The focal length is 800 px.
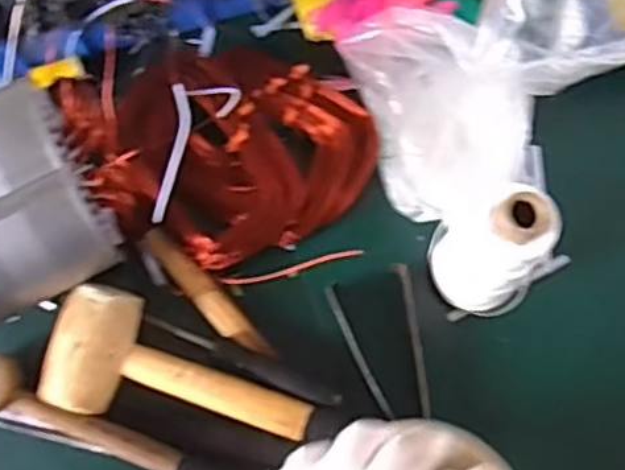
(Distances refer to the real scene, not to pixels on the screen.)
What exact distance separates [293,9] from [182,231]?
0.757ft

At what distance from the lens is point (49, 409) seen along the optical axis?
0.614 meters

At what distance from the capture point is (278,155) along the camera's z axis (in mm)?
667

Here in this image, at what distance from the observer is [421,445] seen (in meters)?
0.367

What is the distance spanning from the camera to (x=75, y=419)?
61.1 centimetres

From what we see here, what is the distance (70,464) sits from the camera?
634 millimetres

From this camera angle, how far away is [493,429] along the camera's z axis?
63.8 centimetres

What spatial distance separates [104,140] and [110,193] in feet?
0.125

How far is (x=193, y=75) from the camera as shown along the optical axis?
0.670 meters

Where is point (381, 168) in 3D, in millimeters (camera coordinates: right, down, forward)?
(58, -58, 674)

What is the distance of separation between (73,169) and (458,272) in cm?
30.5

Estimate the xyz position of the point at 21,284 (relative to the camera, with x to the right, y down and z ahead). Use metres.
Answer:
(-0.213, 0.035, 0.586)

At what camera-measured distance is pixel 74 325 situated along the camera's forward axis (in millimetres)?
604

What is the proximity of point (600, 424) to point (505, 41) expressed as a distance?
12.14 inches

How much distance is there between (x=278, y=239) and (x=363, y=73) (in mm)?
155

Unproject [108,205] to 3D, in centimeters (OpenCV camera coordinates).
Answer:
(-14.7, -2.2, 57.0)

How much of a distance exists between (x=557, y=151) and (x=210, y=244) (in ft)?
1.024

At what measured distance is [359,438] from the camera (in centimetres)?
37.4
